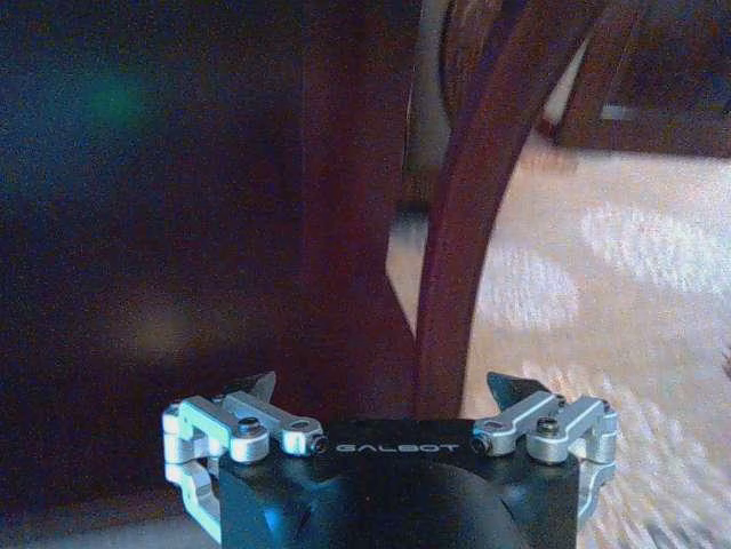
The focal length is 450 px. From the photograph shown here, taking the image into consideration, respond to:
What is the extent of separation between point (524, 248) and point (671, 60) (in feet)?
3.548

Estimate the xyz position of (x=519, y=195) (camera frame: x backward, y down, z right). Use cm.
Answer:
(-146.4, -26.9, 51.8)

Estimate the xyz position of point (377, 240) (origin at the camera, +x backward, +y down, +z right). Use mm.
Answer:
(-865, -70, 31)

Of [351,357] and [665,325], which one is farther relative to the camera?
[665,325]

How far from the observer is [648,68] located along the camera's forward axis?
5.418 ft

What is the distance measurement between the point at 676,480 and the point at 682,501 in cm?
3.5

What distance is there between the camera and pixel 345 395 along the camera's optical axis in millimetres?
736

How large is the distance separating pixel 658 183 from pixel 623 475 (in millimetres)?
1303

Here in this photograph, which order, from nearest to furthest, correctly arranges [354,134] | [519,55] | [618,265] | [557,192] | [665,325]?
[519,55], [354,134], [665,325], [618,265], [557,192]

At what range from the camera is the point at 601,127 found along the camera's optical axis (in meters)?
1.779

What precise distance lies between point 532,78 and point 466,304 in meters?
0.262

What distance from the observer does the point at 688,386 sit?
0.890 m

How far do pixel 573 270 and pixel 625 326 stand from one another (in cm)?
20.2

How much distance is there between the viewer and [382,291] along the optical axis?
0.903 m

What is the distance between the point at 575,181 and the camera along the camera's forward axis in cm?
157.8

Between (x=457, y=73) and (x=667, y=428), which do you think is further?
(x=457, y=73)

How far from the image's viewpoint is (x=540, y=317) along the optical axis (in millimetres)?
1009

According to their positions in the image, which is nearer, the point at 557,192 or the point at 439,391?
the point at 439,391

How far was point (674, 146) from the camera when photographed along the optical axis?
1.821m

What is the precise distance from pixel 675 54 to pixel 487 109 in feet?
5.737

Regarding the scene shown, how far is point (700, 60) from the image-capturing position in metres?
1.635

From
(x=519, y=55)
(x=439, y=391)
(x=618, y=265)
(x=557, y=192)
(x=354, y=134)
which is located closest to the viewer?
(x=519, y=55)

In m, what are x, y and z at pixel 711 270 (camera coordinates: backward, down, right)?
(-1.216, -0.018, 0.958)
